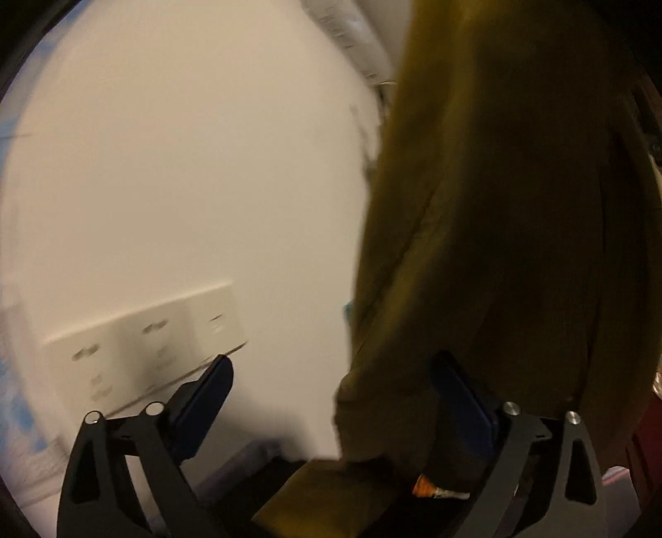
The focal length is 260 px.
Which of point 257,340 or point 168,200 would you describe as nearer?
point 168,200

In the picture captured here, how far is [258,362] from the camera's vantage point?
298 mm

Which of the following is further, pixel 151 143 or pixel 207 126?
pixel 207 126

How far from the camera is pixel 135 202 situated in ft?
0.621

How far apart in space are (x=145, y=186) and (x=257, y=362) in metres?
0.245

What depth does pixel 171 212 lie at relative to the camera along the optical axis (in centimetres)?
23.0

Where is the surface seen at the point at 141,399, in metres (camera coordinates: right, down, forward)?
(-0.164, 0.102, 0.157)

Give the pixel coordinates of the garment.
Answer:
(496, 248)

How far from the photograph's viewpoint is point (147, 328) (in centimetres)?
17.4

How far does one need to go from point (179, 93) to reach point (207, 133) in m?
0.080

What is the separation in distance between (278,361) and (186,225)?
0.688 feet

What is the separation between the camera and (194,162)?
0.259 meters

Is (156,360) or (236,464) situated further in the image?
(236,464)

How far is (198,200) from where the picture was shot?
0.865ft

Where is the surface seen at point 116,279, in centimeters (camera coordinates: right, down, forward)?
(-19.1, -0.2, 16.6)

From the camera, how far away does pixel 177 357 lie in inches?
7.71

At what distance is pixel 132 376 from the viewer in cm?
15.3

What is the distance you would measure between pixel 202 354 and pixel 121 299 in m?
0.097
